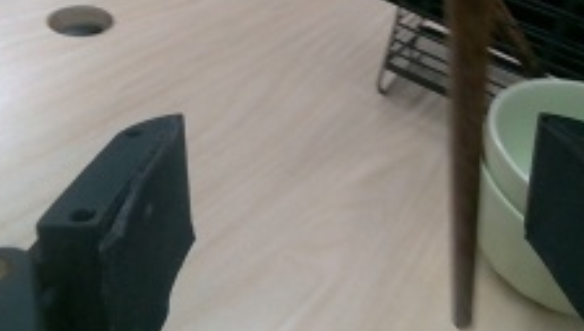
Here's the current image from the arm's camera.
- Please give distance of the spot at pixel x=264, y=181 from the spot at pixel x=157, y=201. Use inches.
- Looks like 10.3 in.
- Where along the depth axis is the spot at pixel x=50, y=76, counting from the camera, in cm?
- Approximately 38.6 cm.
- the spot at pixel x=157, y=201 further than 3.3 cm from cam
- yes
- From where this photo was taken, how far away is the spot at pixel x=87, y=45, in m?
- The depth is 0.420 m.
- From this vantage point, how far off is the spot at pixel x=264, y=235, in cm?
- Its depth is about 31.3 cm.
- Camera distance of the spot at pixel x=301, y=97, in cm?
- That's 41.0 cm.
